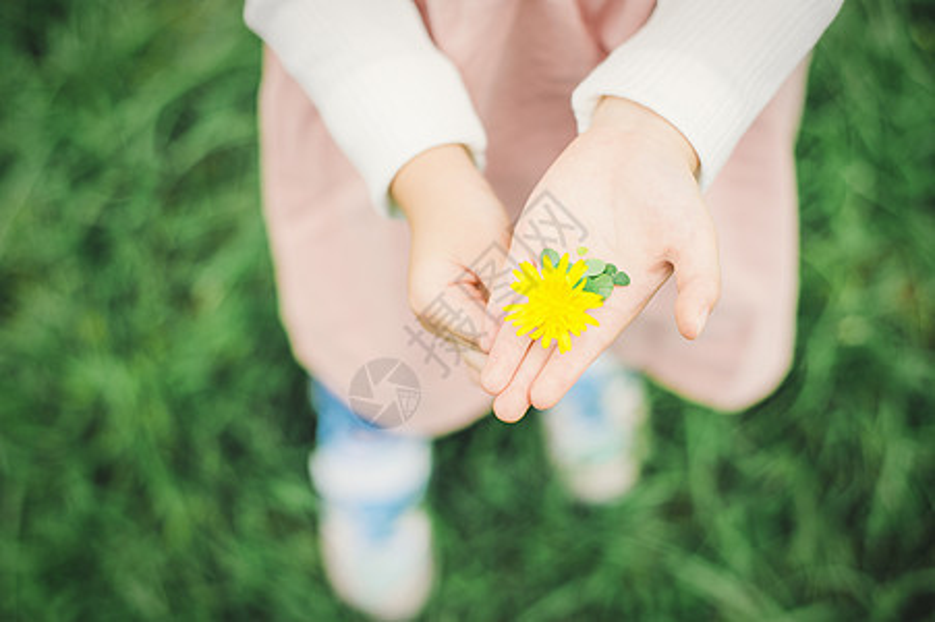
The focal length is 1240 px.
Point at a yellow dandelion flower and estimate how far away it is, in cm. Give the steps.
Position in the image: (552, 301)
Endpoints: (544, 258), (567, 351)
Apparent span = √((567 − 544)² + (351 − 258)²) = 96 px
True span ≈ 3.5 cm
Distance from the camera = focal length × true span / apparent span = 1240 × 3.5 / 96 = 45.2 cm
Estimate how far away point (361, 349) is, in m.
0.591
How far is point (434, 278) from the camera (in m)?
0.482
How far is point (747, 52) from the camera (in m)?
0.489
